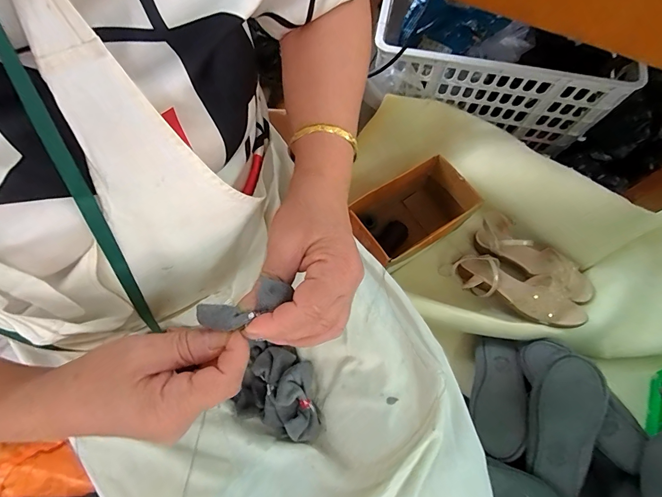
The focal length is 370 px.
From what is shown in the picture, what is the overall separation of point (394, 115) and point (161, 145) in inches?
27.13

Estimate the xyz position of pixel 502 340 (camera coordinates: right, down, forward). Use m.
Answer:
(0.340, 0.182, 0.741)

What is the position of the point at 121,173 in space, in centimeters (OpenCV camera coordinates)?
(-10.9, -3.9, 18.6)

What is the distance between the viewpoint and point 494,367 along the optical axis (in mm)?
724

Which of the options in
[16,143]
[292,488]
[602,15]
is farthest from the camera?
[602,15]

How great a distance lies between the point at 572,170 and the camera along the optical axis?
2.315 ft

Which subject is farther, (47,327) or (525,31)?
(525,31)

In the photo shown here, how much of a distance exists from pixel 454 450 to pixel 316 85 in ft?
1.114

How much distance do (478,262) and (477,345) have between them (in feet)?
0.562

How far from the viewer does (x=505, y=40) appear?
72.3 centimetres

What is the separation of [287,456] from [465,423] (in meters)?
0.169

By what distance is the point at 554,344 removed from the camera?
2.255ft

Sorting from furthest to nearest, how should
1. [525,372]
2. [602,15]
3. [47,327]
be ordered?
[525,372]
[602,15]
[47,327]

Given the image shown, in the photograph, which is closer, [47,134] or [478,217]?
[47,134]

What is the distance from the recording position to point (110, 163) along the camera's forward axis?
18.0 centimetres

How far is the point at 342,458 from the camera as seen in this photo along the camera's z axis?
34.9 centimetres

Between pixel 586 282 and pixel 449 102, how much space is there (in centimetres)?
47.0

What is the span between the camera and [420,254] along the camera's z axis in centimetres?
85.8

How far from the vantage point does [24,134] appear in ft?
0.515

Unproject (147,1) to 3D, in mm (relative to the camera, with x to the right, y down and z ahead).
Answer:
(-86, -116, 168)

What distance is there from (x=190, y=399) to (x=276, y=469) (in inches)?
6.95

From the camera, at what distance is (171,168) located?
0.631 feet

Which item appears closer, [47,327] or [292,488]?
[47,327]
